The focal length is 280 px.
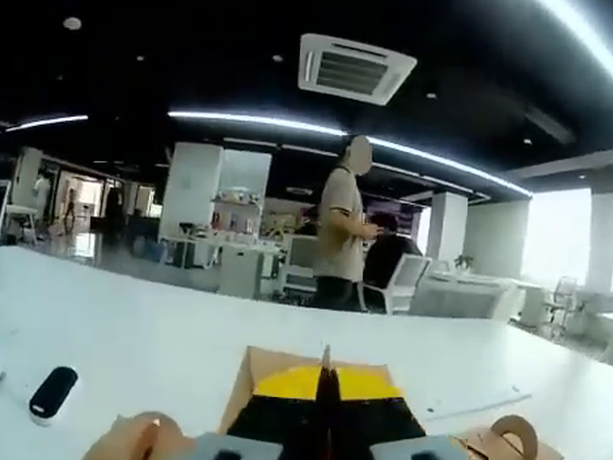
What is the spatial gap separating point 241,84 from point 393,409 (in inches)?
133.50

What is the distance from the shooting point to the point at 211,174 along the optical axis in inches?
179.88

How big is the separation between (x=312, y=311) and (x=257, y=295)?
92.01 inches

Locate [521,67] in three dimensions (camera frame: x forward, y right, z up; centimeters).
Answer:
(152.9, 183.8, 145.3)

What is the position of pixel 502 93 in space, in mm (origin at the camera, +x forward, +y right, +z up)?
(2000, 1929, 1399)

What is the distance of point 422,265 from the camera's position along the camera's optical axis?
2.25 meters

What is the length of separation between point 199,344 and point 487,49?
2603 millimetres

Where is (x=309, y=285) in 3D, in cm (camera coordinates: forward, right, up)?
(254.4, 3.0, -51.3)

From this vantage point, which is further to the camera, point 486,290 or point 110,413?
point 486,290

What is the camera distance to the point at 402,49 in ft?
6.16

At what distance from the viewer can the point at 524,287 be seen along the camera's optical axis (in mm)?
3348

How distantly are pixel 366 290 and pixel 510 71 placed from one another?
8.017 feet

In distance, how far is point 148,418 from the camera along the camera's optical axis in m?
0.13

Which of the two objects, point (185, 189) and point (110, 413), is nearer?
point (110, 413)

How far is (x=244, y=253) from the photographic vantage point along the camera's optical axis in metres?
2.99

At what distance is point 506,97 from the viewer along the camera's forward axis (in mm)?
2040

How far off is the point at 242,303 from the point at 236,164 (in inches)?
138.28

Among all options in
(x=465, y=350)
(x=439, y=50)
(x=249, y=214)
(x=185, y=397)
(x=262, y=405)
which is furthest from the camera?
(x=249, y=214)

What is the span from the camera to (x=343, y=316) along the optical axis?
2.814 feet

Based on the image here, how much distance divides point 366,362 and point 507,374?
0.35 metres

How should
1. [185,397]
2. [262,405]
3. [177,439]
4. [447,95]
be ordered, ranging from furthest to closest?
[447,95]
[185,397]
[177,439]
[262,405]

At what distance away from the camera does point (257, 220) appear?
12.569 feet
